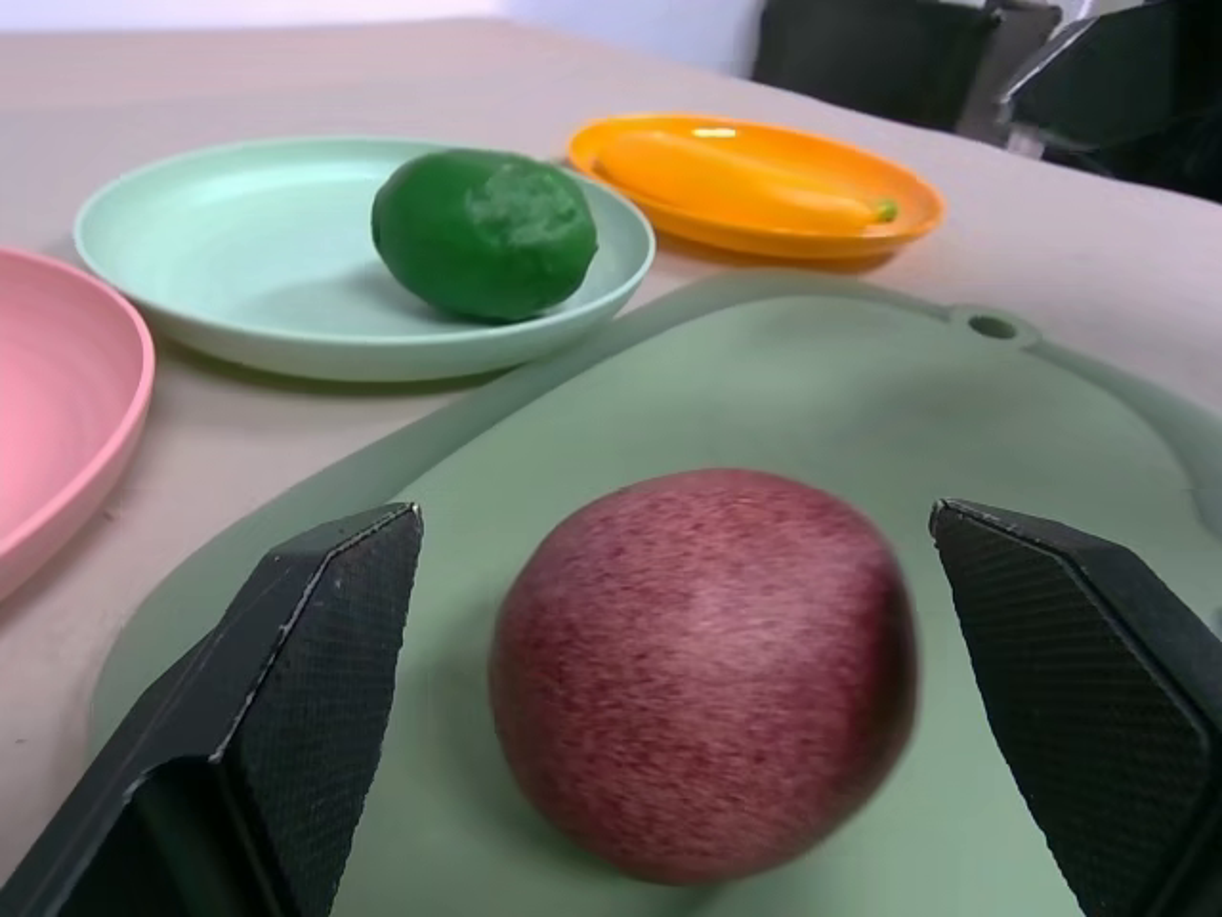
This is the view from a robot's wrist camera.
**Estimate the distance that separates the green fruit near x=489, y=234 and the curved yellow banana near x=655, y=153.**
About 7.6in apart.

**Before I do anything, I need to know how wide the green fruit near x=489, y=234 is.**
Close to 2.9in.

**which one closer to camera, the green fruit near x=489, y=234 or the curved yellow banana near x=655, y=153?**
I'd say the green fruit.

